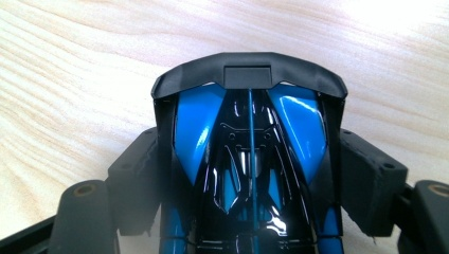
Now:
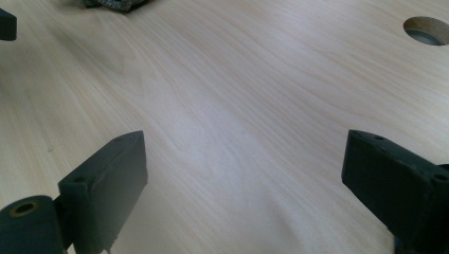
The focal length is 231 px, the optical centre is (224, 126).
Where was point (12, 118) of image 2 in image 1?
out of view
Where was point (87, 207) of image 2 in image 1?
on the gripper
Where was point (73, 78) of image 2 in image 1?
out of view
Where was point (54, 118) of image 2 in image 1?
out of view
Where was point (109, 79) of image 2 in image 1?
out of view
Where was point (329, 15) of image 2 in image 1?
out of view
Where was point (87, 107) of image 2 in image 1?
out of view
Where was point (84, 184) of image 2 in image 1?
on the gripper
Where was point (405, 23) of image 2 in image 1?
out of view
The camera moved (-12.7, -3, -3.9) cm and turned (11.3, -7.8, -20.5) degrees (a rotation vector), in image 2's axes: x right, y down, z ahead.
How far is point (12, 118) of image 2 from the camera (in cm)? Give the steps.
Same point in image 1: out of view, so can't triangulate
Depth by eye ≈ 21.2 cm
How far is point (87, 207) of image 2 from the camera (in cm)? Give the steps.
Same point in image 1: it moves with the camera, so can't triangulate
Depth by eye ≈ 6.0 cm
